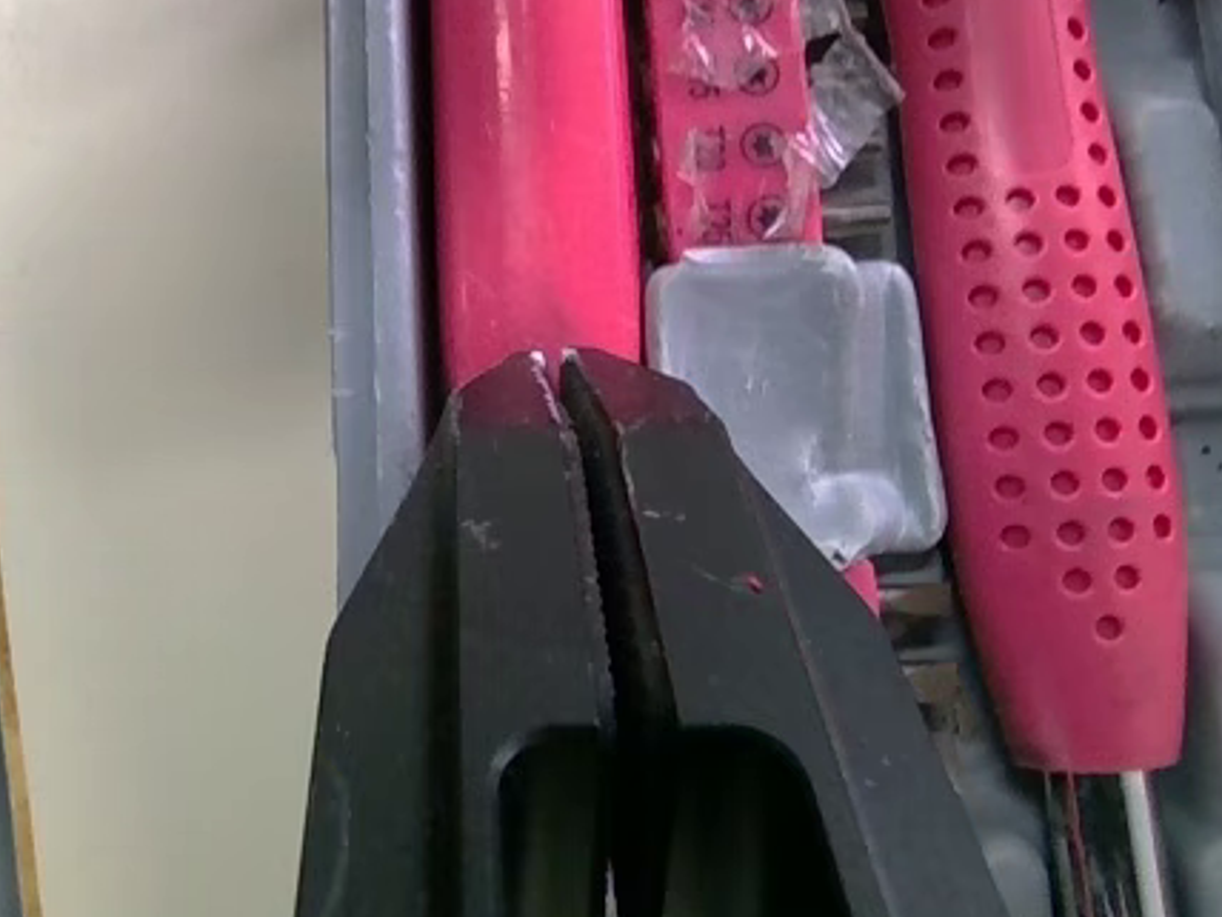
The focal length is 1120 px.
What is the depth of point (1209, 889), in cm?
10.2
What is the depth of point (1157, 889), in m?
0.10
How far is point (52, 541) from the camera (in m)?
0.13
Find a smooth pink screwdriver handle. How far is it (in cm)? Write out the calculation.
Location: (529, 158)
Edges: (434, 115), (628, 105)
Apparent size = sqrt((628 - 434)^2 + (115 - 105)^2) = 194 px
Physical size ≈ 1.9 cm
Distance = focal length * physical size / apparent size = 1120 * 1.9 / 194 = 11.0 cm
